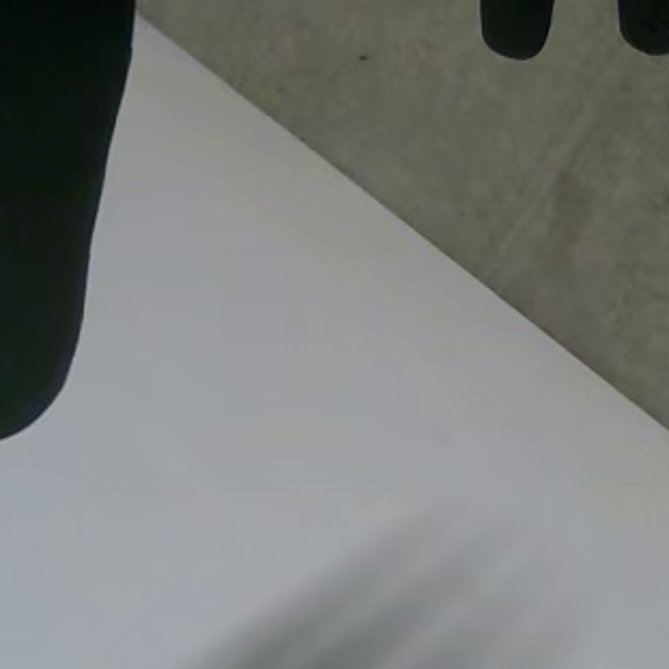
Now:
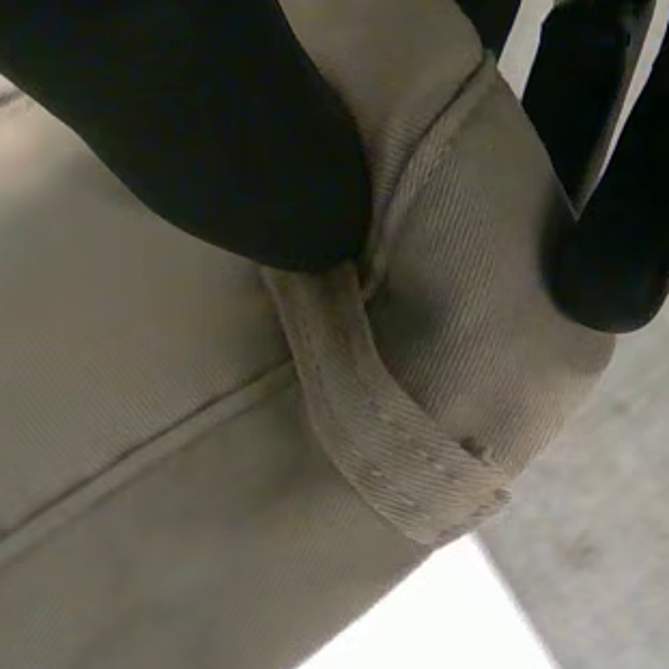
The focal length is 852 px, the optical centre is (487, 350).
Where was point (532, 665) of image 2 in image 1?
out of view
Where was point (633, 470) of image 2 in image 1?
out of view
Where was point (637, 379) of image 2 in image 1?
out of view
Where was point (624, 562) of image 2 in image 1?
out of view
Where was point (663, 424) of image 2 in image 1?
out of view
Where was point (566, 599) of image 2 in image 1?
out of view
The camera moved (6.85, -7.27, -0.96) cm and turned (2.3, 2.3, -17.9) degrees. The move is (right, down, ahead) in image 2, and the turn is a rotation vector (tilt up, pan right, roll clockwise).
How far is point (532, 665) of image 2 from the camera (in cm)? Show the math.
Same point in image 1: out of view, so can't triangulate
Estimated depth ≈ 66.4 cm
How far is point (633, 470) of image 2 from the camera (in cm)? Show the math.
Same point in image 1: out of view, so can't triangulate
Estimated depth ≈ 66.9 cm
